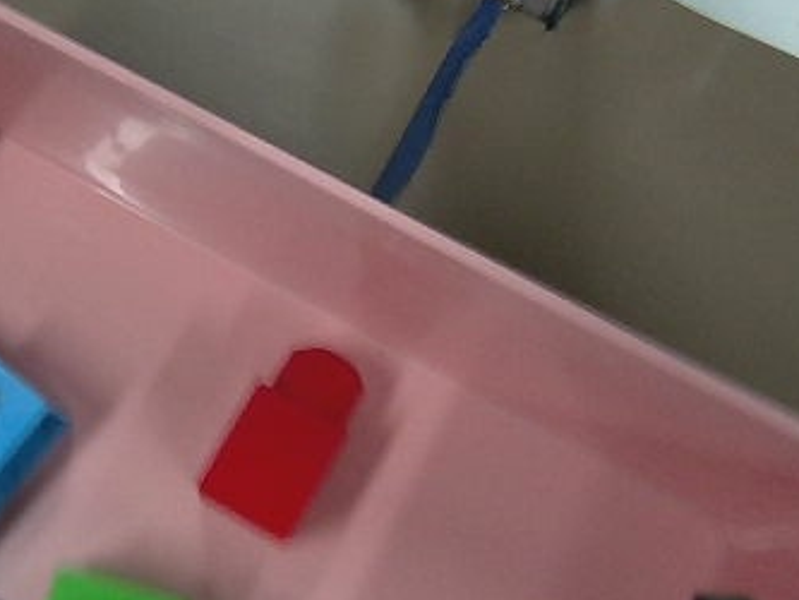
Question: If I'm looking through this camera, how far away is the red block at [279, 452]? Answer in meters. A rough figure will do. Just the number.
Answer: 0.32

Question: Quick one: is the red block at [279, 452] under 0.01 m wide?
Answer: No.

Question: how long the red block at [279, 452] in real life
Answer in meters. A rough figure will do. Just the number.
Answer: 0.06

